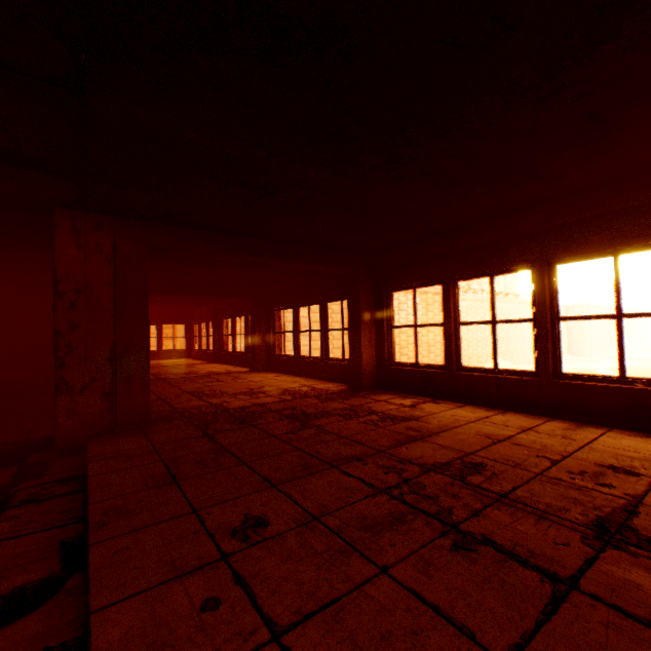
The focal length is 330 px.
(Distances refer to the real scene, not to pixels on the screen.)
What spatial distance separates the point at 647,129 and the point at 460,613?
3.60 metres

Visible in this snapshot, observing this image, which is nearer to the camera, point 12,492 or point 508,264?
point 12,492

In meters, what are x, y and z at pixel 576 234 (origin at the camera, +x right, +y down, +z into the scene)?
(3.04, -1.10, 3.98)

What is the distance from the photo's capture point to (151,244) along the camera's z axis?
4341 mm

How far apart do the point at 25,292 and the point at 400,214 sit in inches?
326

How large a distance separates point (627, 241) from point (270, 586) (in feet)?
15.2

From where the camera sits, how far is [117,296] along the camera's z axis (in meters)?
4.09

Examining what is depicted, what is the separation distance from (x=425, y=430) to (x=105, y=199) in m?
4.36

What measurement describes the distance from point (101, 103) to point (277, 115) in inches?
44.8

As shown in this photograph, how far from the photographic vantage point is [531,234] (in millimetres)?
4382

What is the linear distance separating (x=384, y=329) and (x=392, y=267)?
4.00 feet

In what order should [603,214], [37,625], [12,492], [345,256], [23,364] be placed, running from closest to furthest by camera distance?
[37,625], [12,492], [603,214], [345,256], [23,364]

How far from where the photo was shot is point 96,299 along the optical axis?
396 centimetres

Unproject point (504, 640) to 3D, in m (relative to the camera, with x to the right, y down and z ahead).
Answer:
(0.64, 1.12, 1.16)

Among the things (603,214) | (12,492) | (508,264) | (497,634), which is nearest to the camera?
(497,634)

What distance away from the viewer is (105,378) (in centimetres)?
399

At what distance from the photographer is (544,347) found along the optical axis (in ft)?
14.0

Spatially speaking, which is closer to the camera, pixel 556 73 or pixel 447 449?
pixel 556 73

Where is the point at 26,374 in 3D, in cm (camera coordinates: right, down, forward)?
(-663, 108, 728)

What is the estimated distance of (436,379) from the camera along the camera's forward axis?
558 cm

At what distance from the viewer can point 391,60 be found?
1.87m

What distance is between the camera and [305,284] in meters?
8.70
